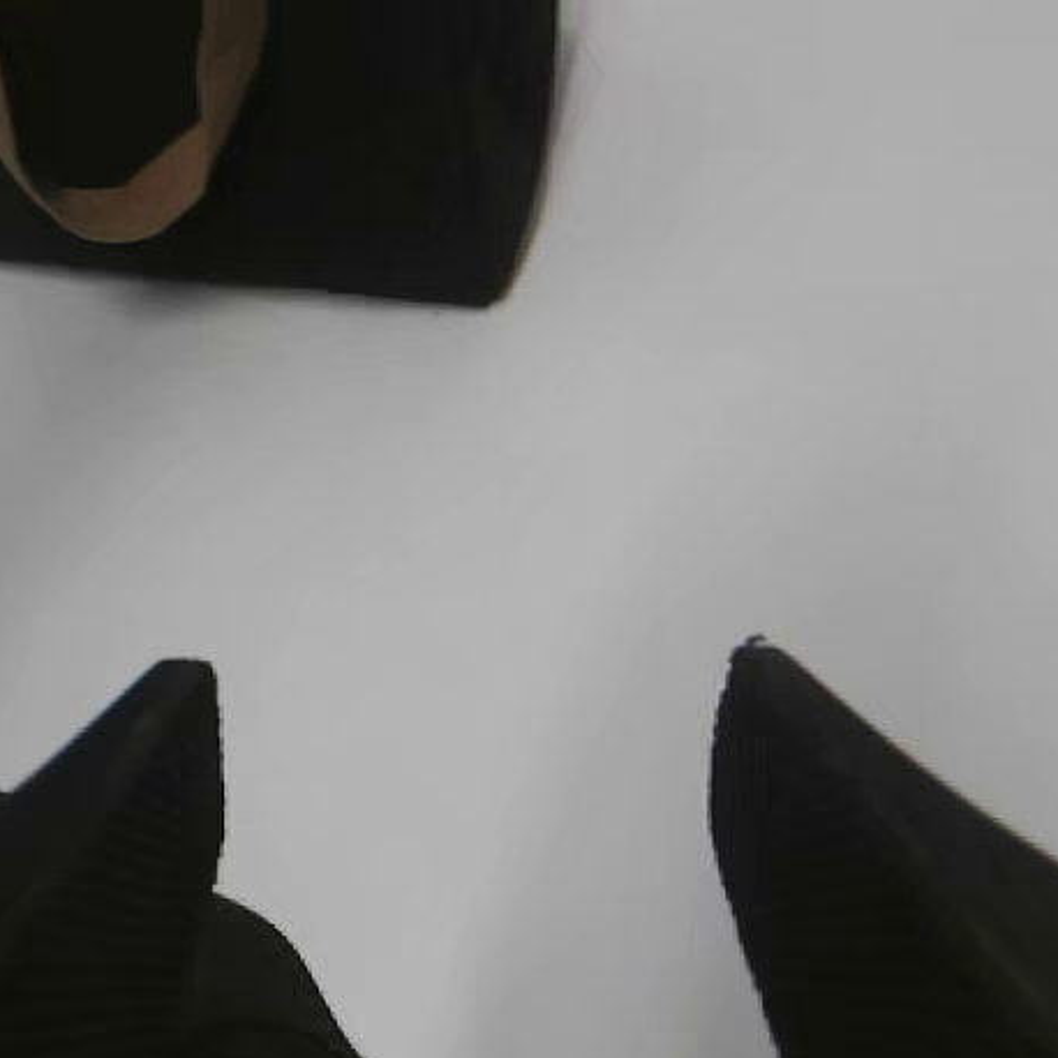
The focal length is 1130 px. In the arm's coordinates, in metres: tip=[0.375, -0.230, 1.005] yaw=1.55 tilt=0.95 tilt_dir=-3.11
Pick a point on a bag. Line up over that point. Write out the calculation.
Bag: at (359, 160)
Going straight down, the gripper lands at: (517, 1006)
Offset right in the image ≈ -0.043 m
Offset up in the image ≈ 0.254 m
Image right, in the arm's axes = (cos(yaw), sin(yaw)) = (cos(1.55), sin(1.55)) = (0.021, 1.000)
Image up, in the arm's axes = (-sin(yaw), cos(yaw)) = (-1.000, 0.021)
Move = offset right × image right + offset up × image up = -0.043 × (0.021, 1.000) + 0.254 × (-1.000, 0.021) = (-0.255, -0.038) m
Goal = tip + move = (0.375, -0.230) + (-0.255, -0.038) = (0.120, -0.268) m
Distance to move = √((-0.255)² + (-0.038)²) = 0.258 m
Lined up to begin with (within 0.02 m)? 0.258 ≥ 0.02, so no
